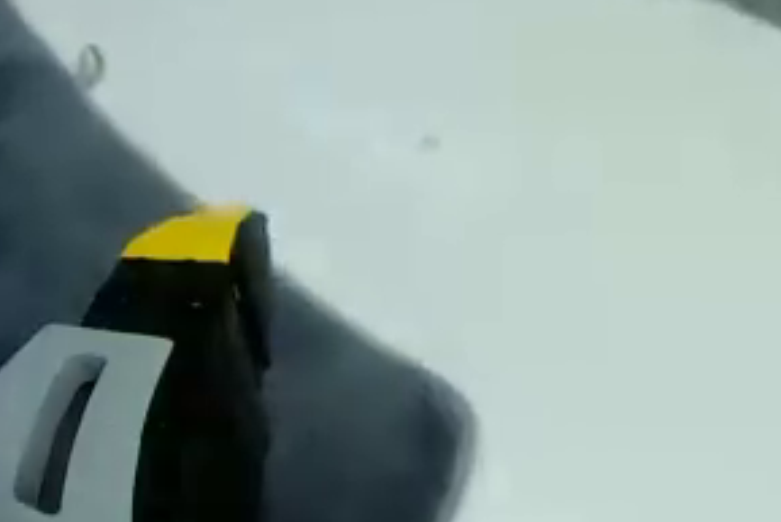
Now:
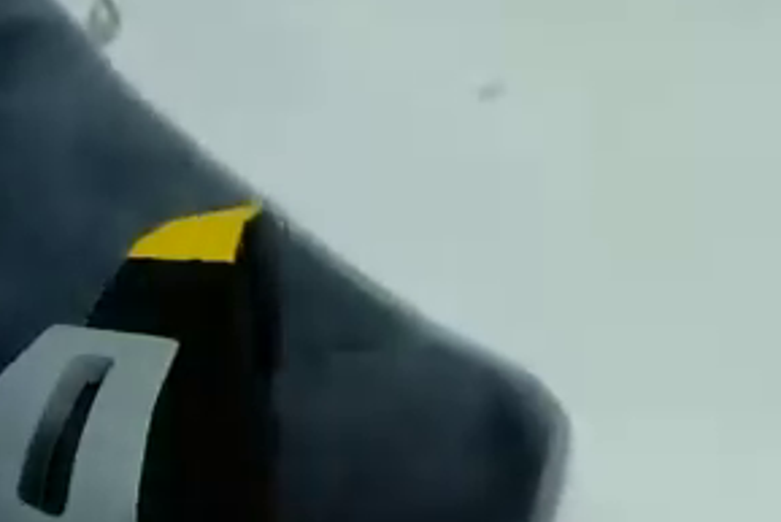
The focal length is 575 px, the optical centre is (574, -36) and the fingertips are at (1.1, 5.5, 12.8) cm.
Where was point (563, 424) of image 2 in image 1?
[477, 431]
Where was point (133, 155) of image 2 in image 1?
[119, 187]
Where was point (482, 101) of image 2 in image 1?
[421, 153]
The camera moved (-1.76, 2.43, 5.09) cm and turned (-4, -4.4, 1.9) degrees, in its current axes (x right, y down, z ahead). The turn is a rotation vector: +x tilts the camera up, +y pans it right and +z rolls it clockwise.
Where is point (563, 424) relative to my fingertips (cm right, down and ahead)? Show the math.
Same point in image 1: (477, 431)
Lens distortion: too large to triangulate
Estimated depth ≈ 17.1 cm
Right of the camera ≈ -0.4 cm
Down from the camera ≈ 17.9 cm
From the fingertips = (right, down, depth) − fingertips = (-0.4, 17.9, 17.1) − (1.1, 5.5, 12.8) = (-1.5, 12.4, 4.3) cm
If I closed now, would that point be between the fingertips? no
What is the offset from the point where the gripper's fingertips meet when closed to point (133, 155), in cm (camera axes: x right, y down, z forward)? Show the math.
Same point in image 1: (119, 187)
Lens distortion: too large to triangulate
Estimated depth ≈ 21.5 cm
Right of the camera ≈ -22.3 cm
Down from the camera ≈ 9.7 cm
From the fingertips = (right, down, depth) − fingertips = (-22.3, 9.7, 21.5) − (1.1, 5.5, 12.8) = (-23.4, 4.2, 8.7) cm
If I closed now, would that point be between the fingertips? no
